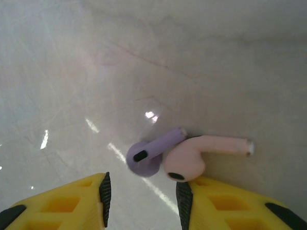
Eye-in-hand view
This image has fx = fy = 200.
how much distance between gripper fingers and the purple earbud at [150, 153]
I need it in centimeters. 2 cm
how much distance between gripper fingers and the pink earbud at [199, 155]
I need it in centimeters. 3 cm
